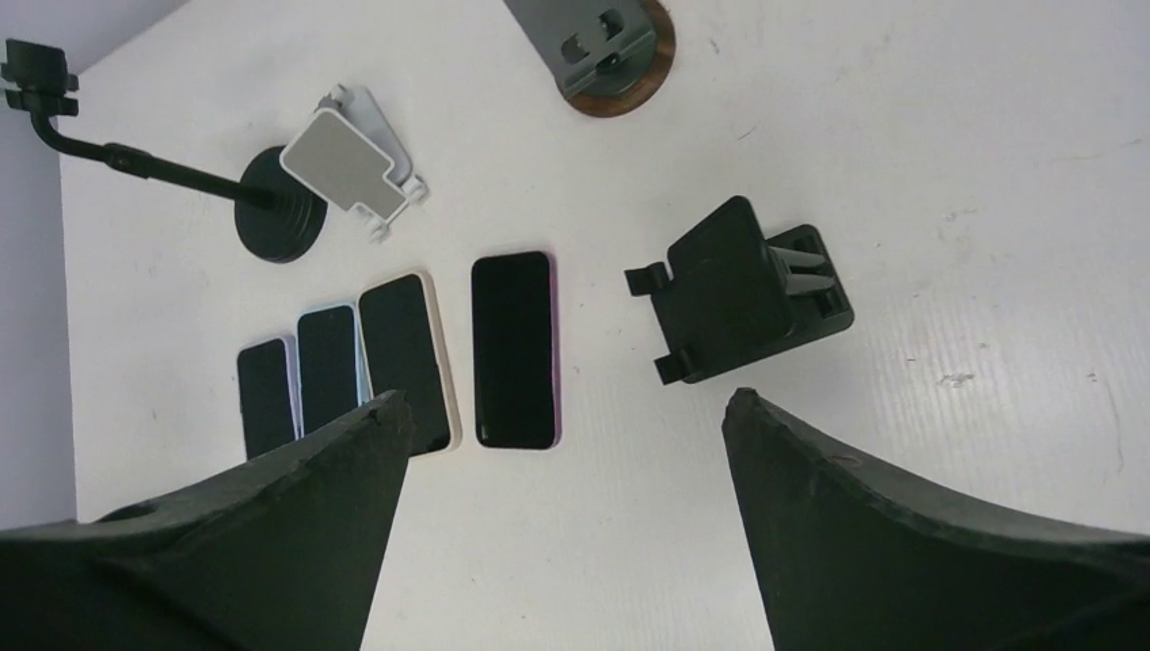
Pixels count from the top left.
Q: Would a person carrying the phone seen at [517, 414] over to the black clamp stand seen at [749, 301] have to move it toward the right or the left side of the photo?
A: right
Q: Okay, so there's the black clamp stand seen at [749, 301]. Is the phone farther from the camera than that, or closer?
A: farther
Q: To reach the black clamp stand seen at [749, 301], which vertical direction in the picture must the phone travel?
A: up
